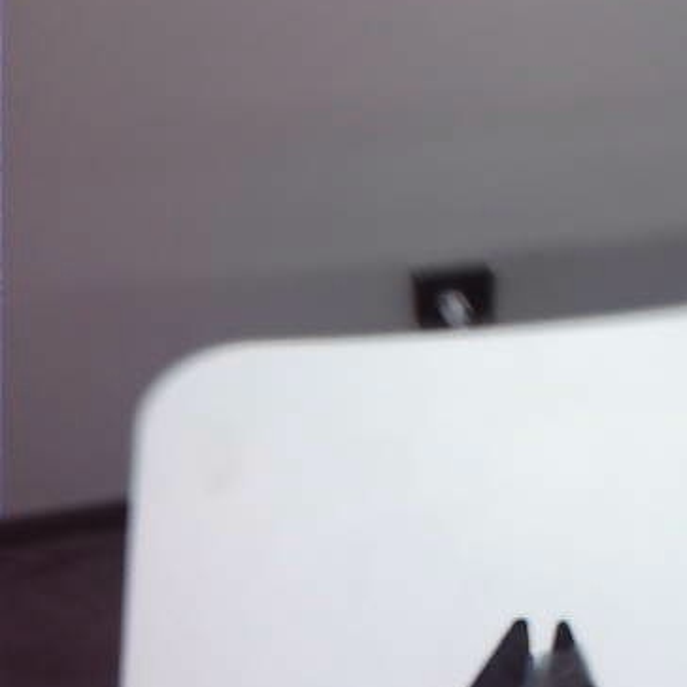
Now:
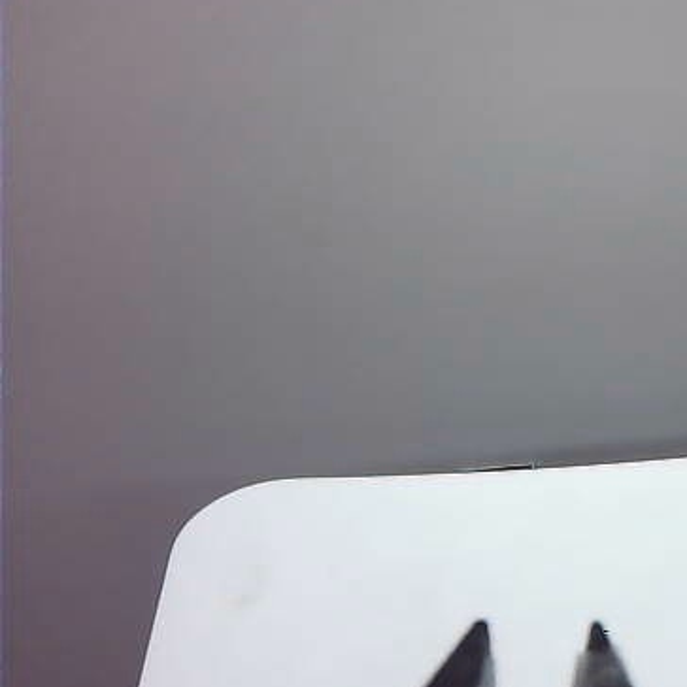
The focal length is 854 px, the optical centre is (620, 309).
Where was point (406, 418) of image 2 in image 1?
[356, 223]
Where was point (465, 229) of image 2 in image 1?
[408, 33]
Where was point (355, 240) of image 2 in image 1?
[286, 45]
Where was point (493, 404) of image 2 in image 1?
[445, 210]
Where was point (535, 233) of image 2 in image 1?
[485, 37]
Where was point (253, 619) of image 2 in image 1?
[236, 501]
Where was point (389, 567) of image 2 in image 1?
[363, 442]
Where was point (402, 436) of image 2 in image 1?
[353, 241]
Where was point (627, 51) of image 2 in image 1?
out of view
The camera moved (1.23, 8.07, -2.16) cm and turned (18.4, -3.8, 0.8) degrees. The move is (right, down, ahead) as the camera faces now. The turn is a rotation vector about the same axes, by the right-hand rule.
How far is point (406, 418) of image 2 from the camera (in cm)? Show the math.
In image 1: (356, 223)
Lens distortion: small
Without the rotation = (356, 223) rotated by (-18.4, 3.8, -0.8) degrees = (413, 503)
Disparity in y = 503 - 418 = 85 px
Pixels from centre = 503 - 309 = 194 px
Depth = (focal length * move down - pixels from centre * move ahead) / disparity = (854 * 8.07 - 194 * (-2.16)) / 85 = (6891.78 - (-419.04)) / 85 = 7310.82 / 85 = 86.0 cm
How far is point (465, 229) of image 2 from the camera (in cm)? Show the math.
In image 1: (408, 33)
Lens distortion: small
Without the rotation = (408, 33) rotated by (-18.4, 3.8, -0.8) degrees = (475, 321)
Disparity in y = 321 - 229 = 92 px
Pixels from centre = 321 - 309 = 12 px
Depth = (focal length * move down - pixels from centre * move ahead) / disparity = (854 * 8.07 - 12 * (-2.16)) / 92 = (6891.78 - (-25.92)) / 92 = 6917.7 / 92 = 75.2 cm
